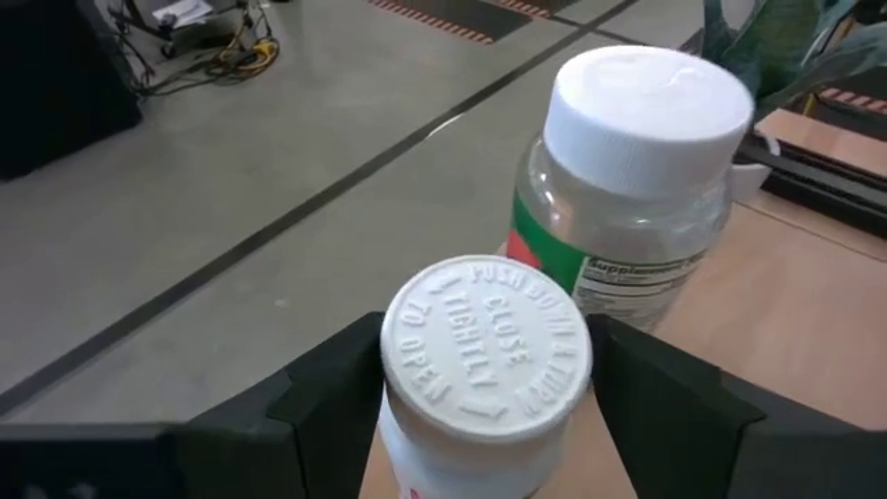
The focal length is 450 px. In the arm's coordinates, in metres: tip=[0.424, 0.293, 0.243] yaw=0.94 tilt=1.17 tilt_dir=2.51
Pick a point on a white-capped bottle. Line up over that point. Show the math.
White-capped bottle: pixel (484, 345)
Spot straight below the gripper: (488, 332)
Offset right in the picture ≈ -0.003 m
Offset up in the picture ≈ -0.016 m
Picture right, in the arm's axes = (cos(yaw), sin(yaw)) = (cos(0.94), sin(0.94)) = (0.590, 0.808)
Picture up, in the arm's axes = (-sin(yaw), cos(yaw)) = (-0.808, 0.590)
Move = offset right · picture right + offset up · picture up = -0.003 · (0.590, 0.808) + (-0.016) · (-0.808, 0.590) = (0.011, -0.012) m
Target = tip + move = (0.424, 0.293) + (0.011, -0.012) = (0.435, 0.281) m
Length of the move = √(0.011² + (-0.012)²) = 0.016 m
Lined up before the move (within 0.02 m)? 0.016 < 0.02, so yes
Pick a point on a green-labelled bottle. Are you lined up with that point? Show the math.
Green-labelled bottle: pixel (631, 180)
Spot straight below the gripper: (488, 332)
Offset right in the picture ≈ 0.035 m
Offset up in the picture ≈ 0.024 m
Picture right, in the arm's axes = (cos(yaw), sin(yaw)) = (cos(0.94), sin(0.94)) = (0.590, 0.808)
Picture up, in the arm's axes = (-sin(yaw), cos(yaw)) = (-0.808, 0.590)
Move = offset right · picture right + offset up · picture up = 0.035 · (0.590, 0.808) + 0.024 · (-0.808, 0.590) = (0.001, 0.042) m
Target = tip + move = (0.424, 0.293) + (0.001, 0.042) = (0.425, 0.335) m
Length of the move = √(0.001² + 0.042²) = 0.042 m
Lined up (within 0.02 m)? 0.042 ≥ 0.02, so no
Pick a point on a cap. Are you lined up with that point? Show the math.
Cap: pixel (484, 415)
Spot straight below the gripper: (488, 332)
Offset right in the picture ≈ -0.004 m
Offset up in the picture ≈ -0.029 m
Picture right, in the arm's axes = (cos(yaw), sin(yaw)) = (cos(0.94), sin(0.94)) = (0.590, 0.808)
Picture up, in the arm's axes = (-sin(yaw), cos(yaw)) = (-0.808, 0.590)
Move = offset right · picture right + offset up · picture up = -0.004 · (0.590, 0.808) + (-0.029) · (-0.808, 0.590) = (0.021, -0.020) m
Target = tip + move = (0.424, 0.293) + (0.021, -0.020) = (0.445, 0.273) m
Length of the move = √(0.021² + (-0.020)²) = 0.029 m
Lined up (within 0.02 m)? 0.029 ≥ 0.02, so no
